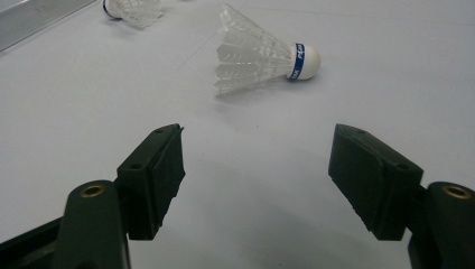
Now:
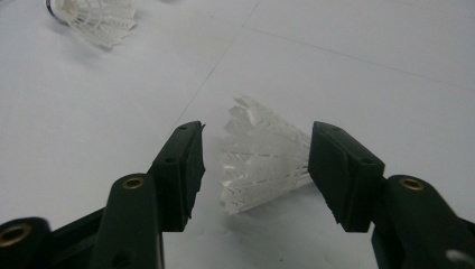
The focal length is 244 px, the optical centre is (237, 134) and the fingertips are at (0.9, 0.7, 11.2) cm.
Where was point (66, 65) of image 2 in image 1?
[112, 40]
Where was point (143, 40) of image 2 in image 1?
[167, 22]
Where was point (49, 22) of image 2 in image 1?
[105, 20]
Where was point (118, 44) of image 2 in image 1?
[149, 25]
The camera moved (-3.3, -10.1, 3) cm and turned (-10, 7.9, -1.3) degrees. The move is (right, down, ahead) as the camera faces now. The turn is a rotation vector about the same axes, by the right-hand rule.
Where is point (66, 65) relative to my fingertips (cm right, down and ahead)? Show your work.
Match in image 1: (112, 40)
Lens distortion: small
Without the rotation = (112, 40) rotated by (10, -7.9, 1.3) degrees = (54, -29)
Disparity in y = -29 - 65 = -94 px
Pixels from centre = -29 - 134 = -163 px
Depth = (focal length × move down - pixels from centre × move ahead) / disparity = (244 × (-10.1) - (-163) × 3) / (-94) = (-2464.4 - (-489)) / (-94) = -1975.4 / (-94) = 21.0 cm
Right of the camera = (x - centre x) × depth / focal length = (66 - 237) × 21.0 / 244 = -14.7 cm
Down from the camera = (y - centre y) × depth / focal length = (65 - 134) × 21.0 / 244 = -5.9 cm
Offset = (right, down, depth) - fingertips = (-14.7, -5.9, 21.0) - (0.9, 0.7, 11.2) = (-15.6, -6.6, 9.8) cm
Is that point where the fingertips would close? no
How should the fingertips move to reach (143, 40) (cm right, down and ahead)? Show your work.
Match in image 1: (167, 22)
Lens distortion: small
Without the rotation = (167, 22) rotated by (10, -7.9, 1.3) degrees = (122, -45)
Disparity in y = -45 - 40 = -85 px
Pixels from centre = -45 - 134 = -179 px
Depth = (focal length × move down - pixels from centre × move ahead) / disparity = (244 × (-10.1) - (-179) × 3) / (-85) = (-2464.4 - (-537)) / (-85) = -1927.4 / (-85) = 22.7 cm
Right of the camera = (x - centre x) × depth / focal length = (143 - 237) × 22.7 / 244 = -8.7 cm
Down from the camera = (y - centre y) × depth / focal length = (40 - 134) × 22.7 / 244 = -8.7 cm
Offset = (right, down, depth) - fingertips = (-8.7, -8.7, 22.7) - (0.9, 0.7, 11.2) = (-9.6, -9.4, 11.5) cm
Is that point where the fingertips would close? no
